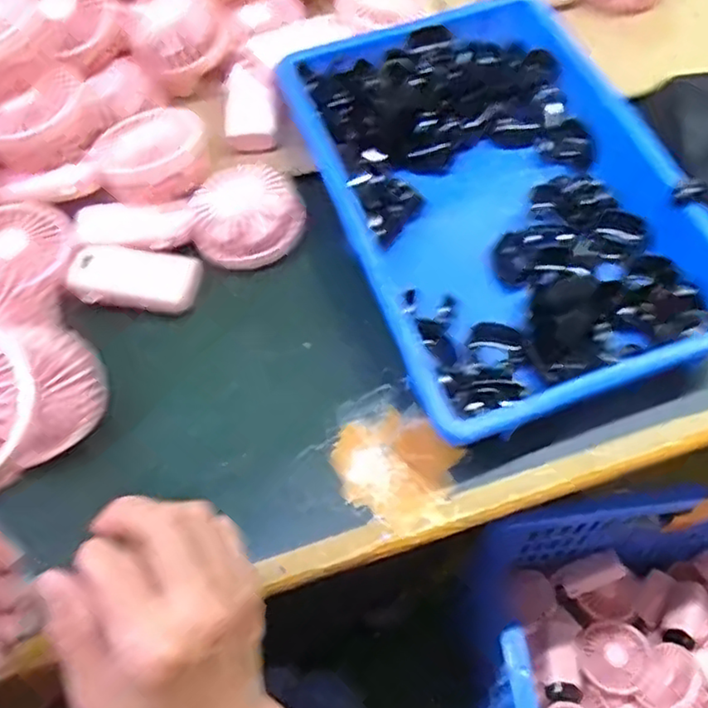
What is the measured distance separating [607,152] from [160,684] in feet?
1.615

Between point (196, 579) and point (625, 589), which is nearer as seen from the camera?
point (196, 579)

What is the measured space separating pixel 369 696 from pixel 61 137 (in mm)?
819

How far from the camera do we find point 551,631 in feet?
2.797

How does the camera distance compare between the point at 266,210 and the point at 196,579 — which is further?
the point at 266,210

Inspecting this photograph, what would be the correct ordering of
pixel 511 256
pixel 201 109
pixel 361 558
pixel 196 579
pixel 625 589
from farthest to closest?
pixel 625 589 > pixel 201 109 > pixel 511 256 > pixel 361 558 > pixel 196 579

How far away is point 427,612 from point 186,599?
0.721m

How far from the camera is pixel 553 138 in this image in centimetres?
55.8

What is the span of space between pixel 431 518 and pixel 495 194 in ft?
0.915

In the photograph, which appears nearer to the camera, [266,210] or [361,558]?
[361,558]

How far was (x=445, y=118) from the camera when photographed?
0.557 meters

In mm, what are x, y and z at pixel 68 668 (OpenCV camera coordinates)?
(-116, 128, 277)

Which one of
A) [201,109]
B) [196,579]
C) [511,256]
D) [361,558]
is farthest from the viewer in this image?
[201,109]

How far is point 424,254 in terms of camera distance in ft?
1.705

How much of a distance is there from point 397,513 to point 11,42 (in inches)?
17.43

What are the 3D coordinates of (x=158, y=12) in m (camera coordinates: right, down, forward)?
(-0.173, -0.304, 0.590)

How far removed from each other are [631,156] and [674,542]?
0.628 metres

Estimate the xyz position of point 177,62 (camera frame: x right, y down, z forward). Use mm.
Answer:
(-159, -263, 601)

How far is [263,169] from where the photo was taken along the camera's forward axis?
56.9cm

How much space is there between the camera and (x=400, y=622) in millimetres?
932

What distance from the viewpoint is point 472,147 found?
565 mm

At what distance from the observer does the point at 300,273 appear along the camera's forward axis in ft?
1.732

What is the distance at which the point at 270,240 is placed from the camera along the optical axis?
1.752 feet
